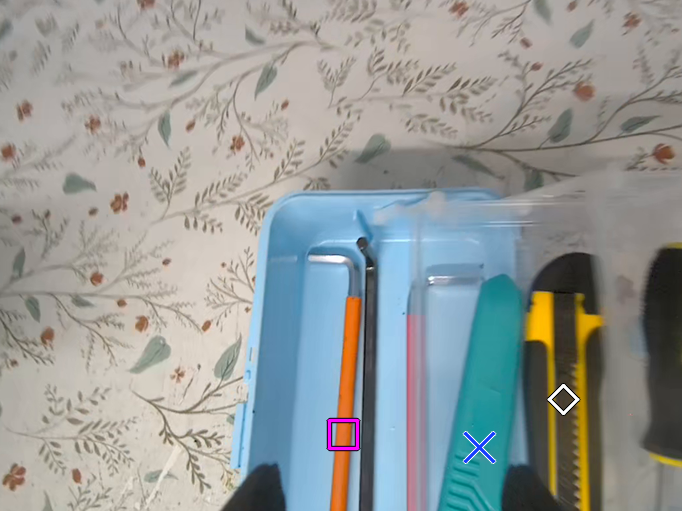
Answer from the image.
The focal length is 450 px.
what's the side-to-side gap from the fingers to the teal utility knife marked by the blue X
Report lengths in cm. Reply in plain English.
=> 4.4 centimetres right to line up with the teal utility knife marked by the blue X.
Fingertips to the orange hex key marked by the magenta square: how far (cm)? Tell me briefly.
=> Looks like 21.9 centimetres.
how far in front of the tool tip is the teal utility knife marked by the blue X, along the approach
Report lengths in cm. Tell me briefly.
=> 8.7 centimetres.
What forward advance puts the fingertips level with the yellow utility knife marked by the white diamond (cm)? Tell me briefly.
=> Close to 9.6 centimetres.
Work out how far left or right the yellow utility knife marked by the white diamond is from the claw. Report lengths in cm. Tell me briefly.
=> Around 8.4 centimetres right.
